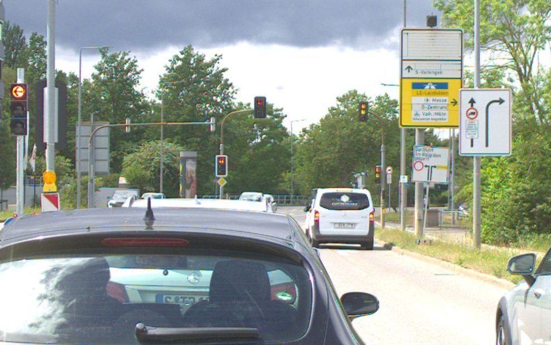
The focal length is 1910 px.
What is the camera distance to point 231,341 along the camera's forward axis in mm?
6679

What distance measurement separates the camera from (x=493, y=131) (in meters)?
46.3

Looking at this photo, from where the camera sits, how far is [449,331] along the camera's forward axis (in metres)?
21.6

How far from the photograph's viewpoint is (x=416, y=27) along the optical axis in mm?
67179

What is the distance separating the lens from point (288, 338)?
650 cm

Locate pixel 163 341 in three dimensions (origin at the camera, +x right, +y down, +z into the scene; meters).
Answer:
(-0.39, 0.59, 6.69)

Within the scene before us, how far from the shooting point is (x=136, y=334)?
262 inches

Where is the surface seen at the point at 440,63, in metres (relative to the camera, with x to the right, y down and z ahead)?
(5.83, -3.82, 67.57)

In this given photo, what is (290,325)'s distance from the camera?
6722 mm

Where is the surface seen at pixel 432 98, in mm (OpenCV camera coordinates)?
(5544, -2592, 67572)

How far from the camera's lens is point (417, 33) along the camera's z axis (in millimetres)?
67106

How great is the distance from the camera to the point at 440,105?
2659 inches

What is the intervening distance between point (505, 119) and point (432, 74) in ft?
70.3
